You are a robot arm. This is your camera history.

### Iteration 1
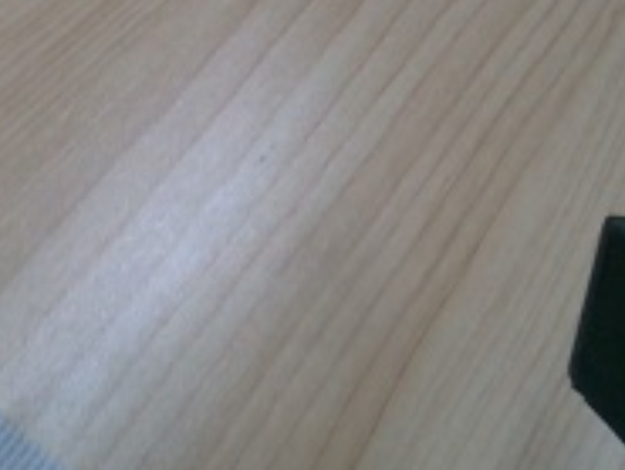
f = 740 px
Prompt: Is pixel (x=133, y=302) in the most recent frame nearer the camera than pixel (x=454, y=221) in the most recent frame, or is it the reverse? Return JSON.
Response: {"result": "pixel (x=133, y=302) in the most recent frame"}


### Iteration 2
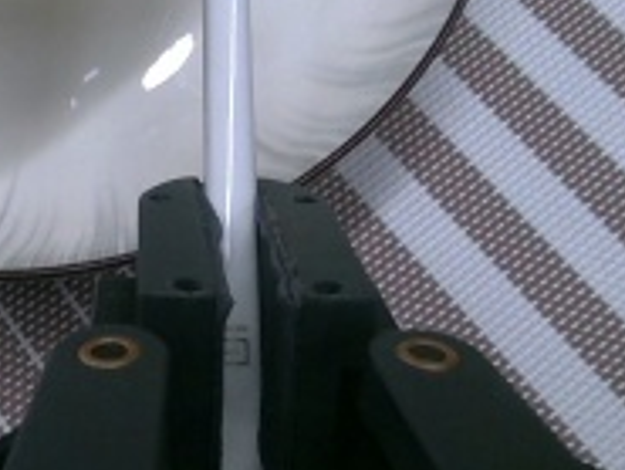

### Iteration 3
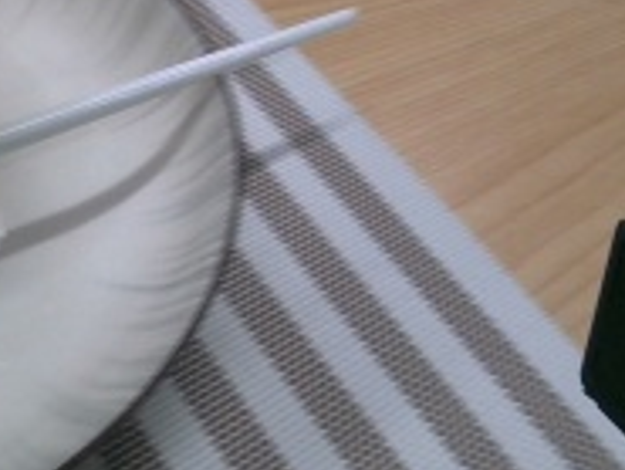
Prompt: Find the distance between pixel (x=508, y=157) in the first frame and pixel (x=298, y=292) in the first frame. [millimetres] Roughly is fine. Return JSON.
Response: {"result_mm": 61}


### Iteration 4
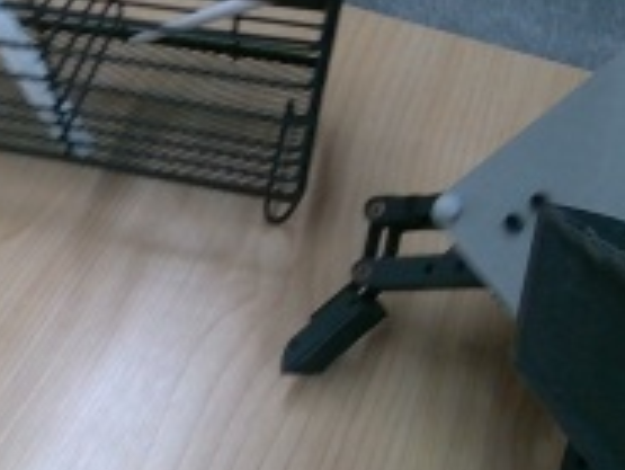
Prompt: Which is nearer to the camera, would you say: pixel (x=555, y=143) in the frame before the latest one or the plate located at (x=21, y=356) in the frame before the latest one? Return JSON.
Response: {"result": "plate located at (x=21, y=356) in the frame before the latest one"}

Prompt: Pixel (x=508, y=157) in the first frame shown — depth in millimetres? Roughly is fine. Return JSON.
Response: {"result_mm": 177}

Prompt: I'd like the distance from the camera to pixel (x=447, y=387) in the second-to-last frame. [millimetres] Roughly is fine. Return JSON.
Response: {"result_mm": 180}

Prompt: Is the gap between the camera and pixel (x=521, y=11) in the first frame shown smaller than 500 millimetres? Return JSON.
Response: {"result": true}

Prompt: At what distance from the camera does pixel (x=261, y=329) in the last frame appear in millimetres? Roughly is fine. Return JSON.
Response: {"result_mm": 298}

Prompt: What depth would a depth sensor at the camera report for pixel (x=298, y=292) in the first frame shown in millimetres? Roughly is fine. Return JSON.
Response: {"result_mm": 150}

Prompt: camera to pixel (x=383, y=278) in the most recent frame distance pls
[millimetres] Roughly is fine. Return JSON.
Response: {"result_mm": 259}

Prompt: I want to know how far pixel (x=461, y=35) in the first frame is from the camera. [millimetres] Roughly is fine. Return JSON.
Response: {"result_mm": 192}

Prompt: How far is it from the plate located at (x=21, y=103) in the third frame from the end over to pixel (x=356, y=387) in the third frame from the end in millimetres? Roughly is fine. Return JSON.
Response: {"result_mm": 101}

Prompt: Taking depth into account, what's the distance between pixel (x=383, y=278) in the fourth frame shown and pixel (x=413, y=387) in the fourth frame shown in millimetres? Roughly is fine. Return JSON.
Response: {"result_mm": 57}

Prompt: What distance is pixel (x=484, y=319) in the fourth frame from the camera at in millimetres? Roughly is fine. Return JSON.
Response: {"result_mm": 312}

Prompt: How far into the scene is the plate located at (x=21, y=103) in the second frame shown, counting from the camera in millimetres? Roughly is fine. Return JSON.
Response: {"result_mm": 147}

